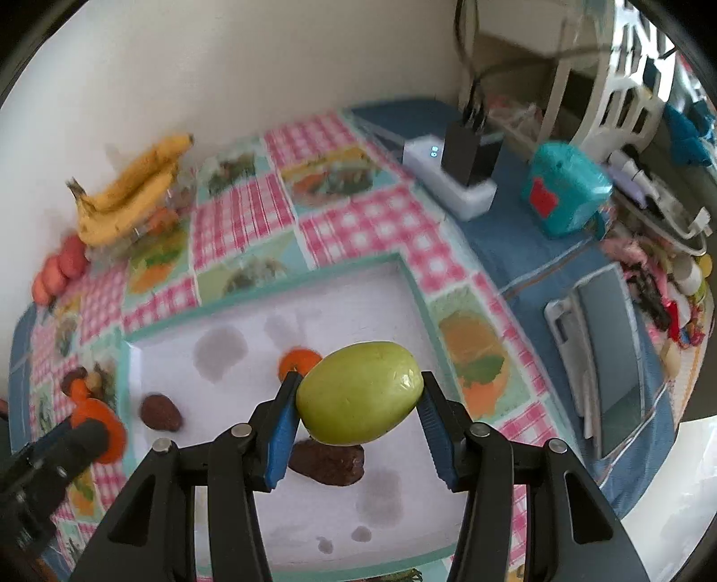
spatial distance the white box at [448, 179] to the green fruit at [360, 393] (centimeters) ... 24.8
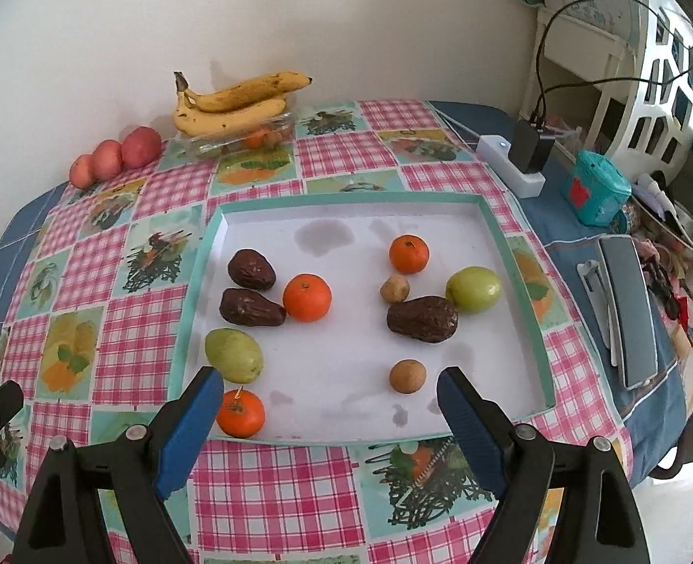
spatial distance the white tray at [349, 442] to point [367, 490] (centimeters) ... 4.0
